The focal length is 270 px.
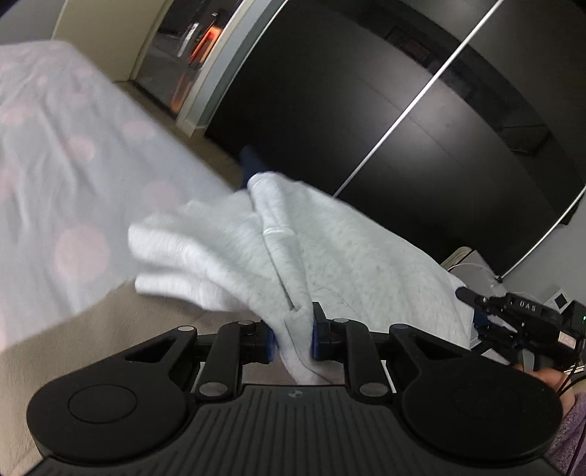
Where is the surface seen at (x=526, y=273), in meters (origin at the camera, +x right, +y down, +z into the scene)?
(1.241, 0.151, 1.055)

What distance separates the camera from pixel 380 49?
3.226 feet

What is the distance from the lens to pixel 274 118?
134.9 centimetres

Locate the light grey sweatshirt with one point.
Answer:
[234, 256]

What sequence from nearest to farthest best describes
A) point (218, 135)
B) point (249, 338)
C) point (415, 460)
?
point (415, 460), point (249, 338), point (218, 135)

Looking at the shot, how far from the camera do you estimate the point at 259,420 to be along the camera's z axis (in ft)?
0.170

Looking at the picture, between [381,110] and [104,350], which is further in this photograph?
[381,110]

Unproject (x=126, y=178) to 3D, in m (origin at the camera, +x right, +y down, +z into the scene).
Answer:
(-0.241, -0.096, 0.333)

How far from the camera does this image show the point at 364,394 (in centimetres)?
6.0

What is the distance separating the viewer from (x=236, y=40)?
113.7 centimetres

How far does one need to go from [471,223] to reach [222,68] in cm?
153.8

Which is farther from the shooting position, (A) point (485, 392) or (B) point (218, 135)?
(B) point (218, 135)

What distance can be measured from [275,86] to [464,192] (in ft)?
3.593

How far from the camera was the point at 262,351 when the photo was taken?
9.6cm

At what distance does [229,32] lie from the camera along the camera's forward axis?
112.4 cm

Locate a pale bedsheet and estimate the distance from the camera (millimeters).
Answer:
[73, 176], 274 millimeters

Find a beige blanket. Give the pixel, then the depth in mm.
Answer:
[92, 341], 170 mm

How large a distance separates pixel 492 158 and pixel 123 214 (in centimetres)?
135.6

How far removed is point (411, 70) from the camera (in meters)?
0.975

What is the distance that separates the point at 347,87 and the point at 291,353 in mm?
1326

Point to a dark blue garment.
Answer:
(251, 165)
